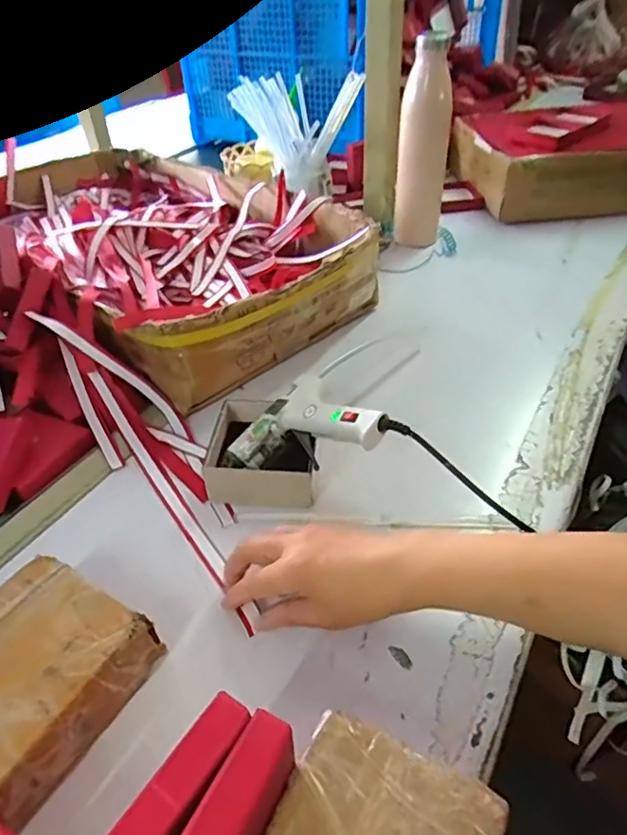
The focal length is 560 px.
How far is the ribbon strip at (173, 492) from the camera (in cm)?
51.9
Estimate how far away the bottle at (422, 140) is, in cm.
83.8
